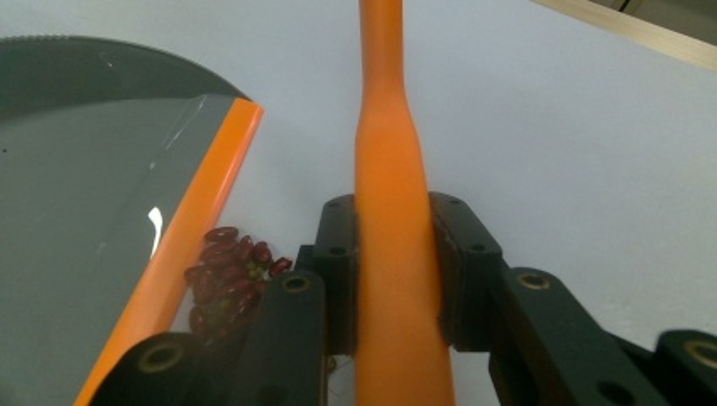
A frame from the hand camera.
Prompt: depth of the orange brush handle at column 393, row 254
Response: 88 millimeters

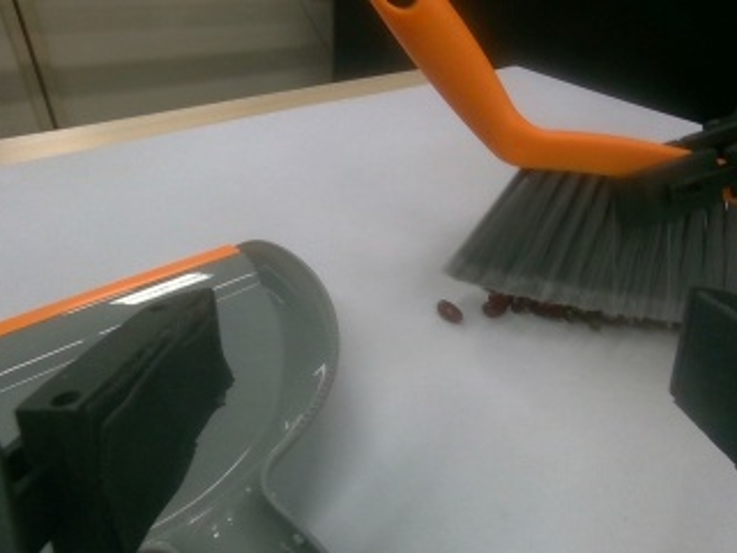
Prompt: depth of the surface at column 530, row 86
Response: 597 millimeters

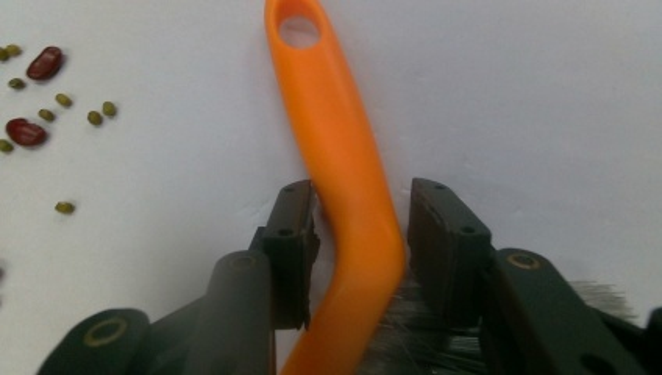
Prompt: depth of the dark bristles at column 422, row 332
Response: 82 millimeters

